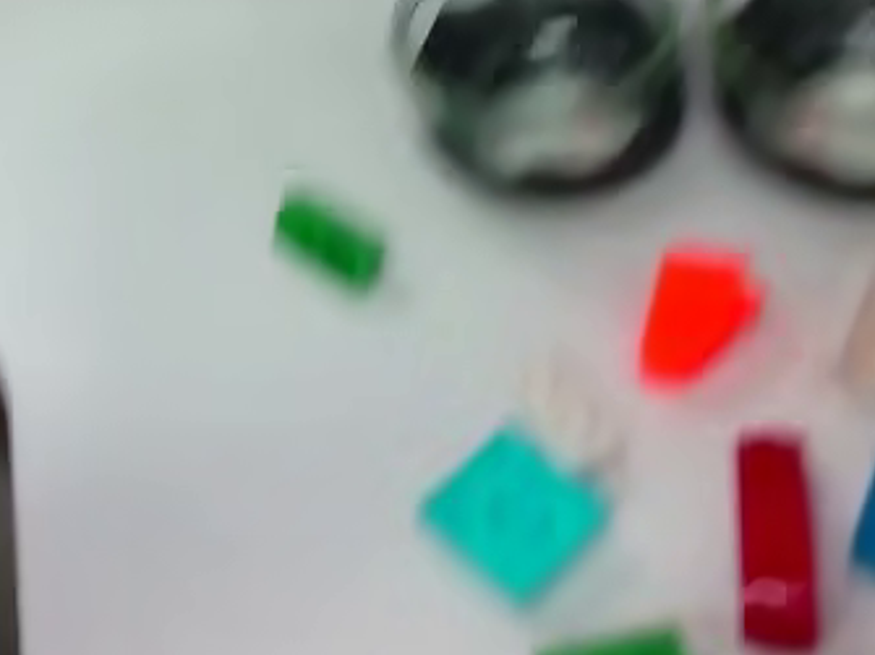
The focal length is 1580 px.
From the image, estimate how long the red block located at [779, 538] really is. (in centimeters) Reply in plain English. close to 5.1 centimeters
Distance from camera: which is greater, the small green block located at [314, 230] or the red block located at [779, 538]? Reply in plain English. The small green block.
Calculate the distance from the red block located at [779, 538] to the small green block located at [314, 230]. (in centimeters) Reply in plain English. The distance is about 15.5 centimeters.
